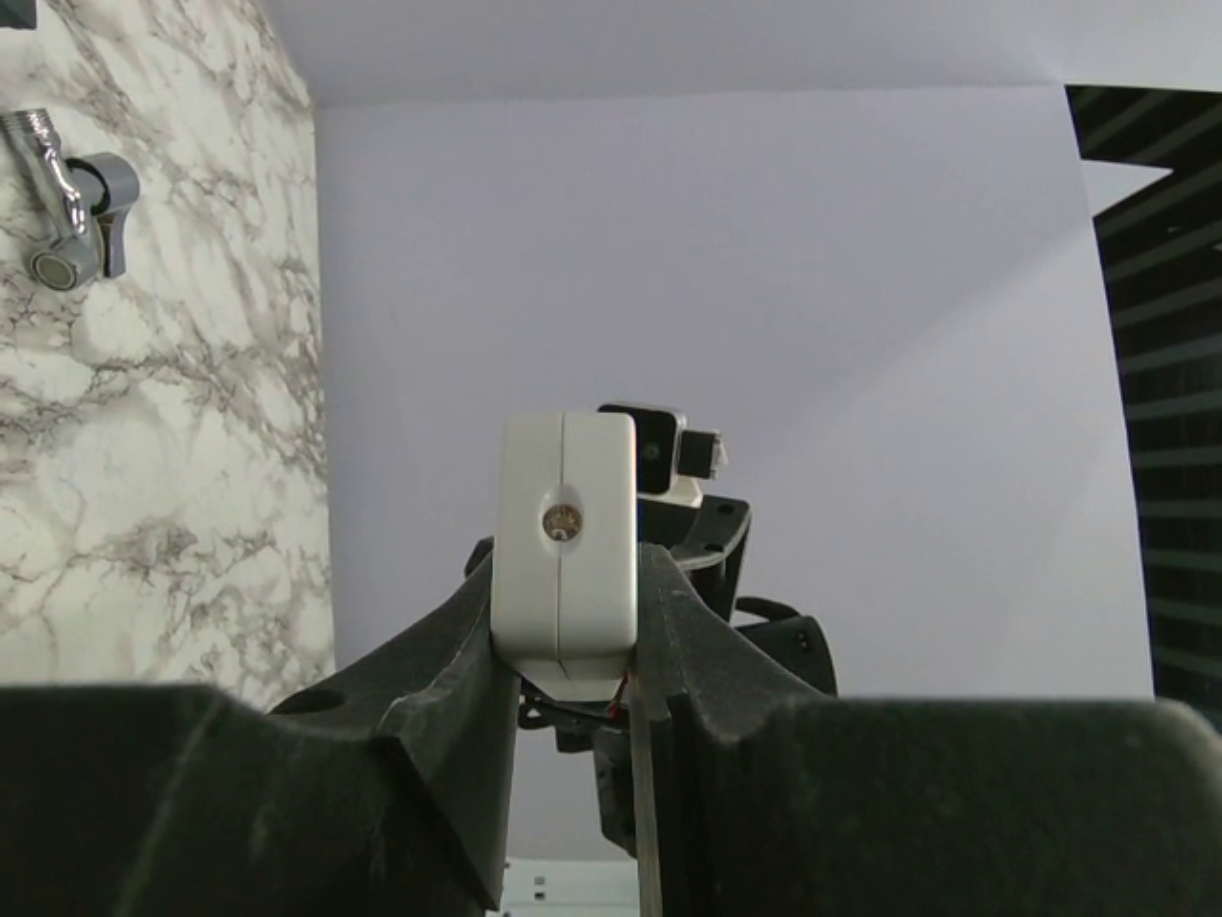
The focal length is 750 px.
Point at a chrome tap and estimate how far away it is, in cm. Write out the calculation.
Location: (90, 191)
Edge pixels: (41, 200), (136, 179)
Span in the image = sqrt((136 - 41)^2 + (200 - 179)^2) = 97 px
True span ≈ 5.0 cm
Distance from the camera = focal length * true span / span in the image = 750 * 5.0 / 97 = 38.7 cm
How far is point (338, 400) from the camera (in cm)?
84.6
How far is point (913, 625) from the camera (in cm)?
84.7
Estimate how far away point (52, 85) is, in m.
0.388
